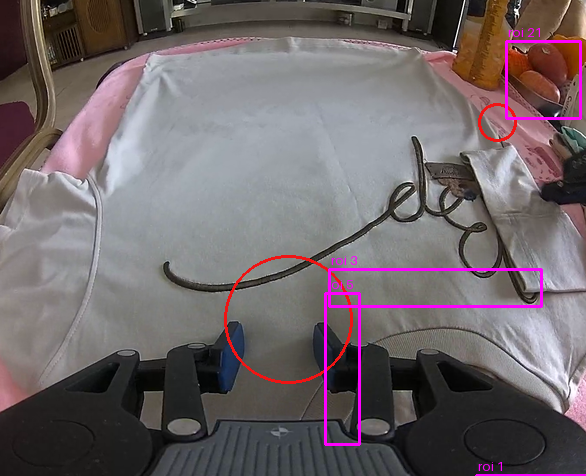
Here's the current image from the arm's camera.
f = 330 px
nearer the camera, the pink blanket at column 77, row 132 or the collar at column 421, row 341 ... The collar.
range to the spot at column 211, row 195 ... 214 millimetres.
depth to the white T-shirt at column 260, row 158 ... 238 millimetres.
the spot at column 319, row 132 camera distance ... 261 millimetres.
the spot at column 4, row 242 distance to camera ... 173 millimetres.
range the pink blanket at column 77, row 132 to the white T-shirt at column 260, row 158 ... 257 millimetres.
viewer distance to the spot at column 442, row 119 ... 293 millimetres.
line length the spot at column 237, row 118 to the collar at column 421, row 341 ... 231 millimetres.
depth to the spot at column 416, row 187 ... 222 millimetres.
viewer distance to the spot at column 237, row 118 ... 273 millimetres.
